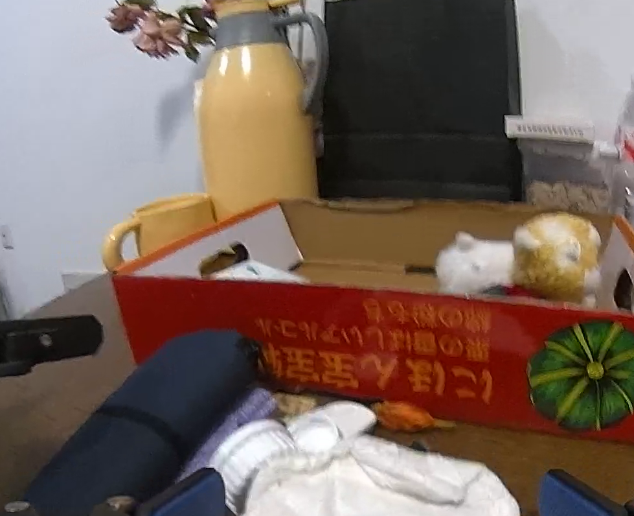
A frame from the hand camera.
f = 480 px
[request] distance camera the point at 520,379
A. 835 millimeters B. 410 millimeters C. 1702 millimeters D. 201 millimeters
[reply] D
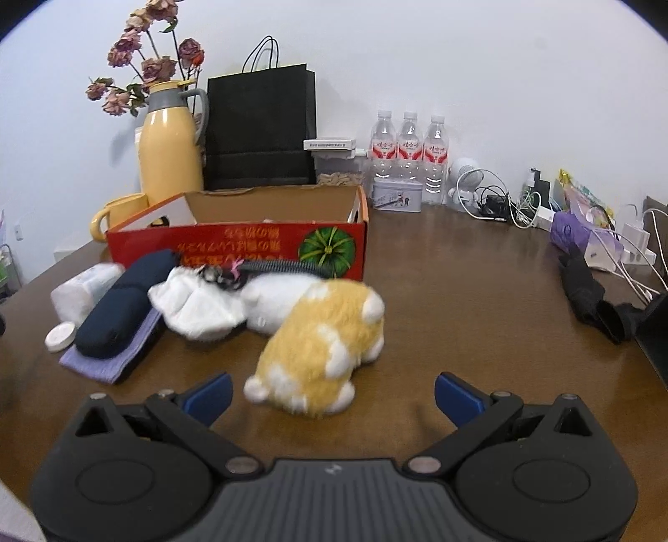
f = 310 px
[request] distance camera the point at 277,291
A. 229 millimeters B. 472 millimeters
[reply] A
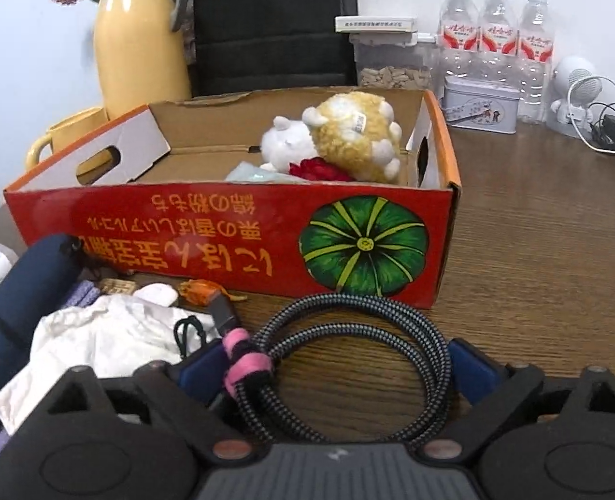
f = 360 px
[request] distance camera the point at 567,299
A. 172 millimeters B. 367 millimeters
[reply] A
